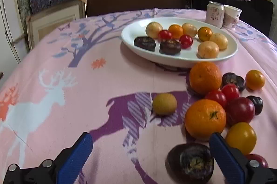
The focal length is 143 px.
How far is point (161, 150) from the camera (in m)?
0.142
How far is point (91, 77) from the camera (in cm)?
23.0
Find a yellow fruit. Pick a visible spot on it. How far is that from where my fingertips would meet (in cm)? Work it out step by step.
Where the fingertips would meet: at (150, 131), depth ≈ 13.1 cm
Yellow fruit: at (164, 103), depth ≈ 16.2 cm
Ahead = object depth − fingertip depth = 16.2 − 13.1 = 3.1 cm
Right of the fingertips ≈ 1.6 cm
Down from the fingertips ≈ -2.4 cm
Straight-line distance = √(ahead² + right² + down²) = √(3.1² + 1.6² + (-2.4)²) = 4.2 cm
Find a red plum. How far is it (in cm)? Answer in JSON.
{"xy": [241, 109], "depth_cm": 13.8}
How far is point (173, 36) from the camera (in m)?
0.304
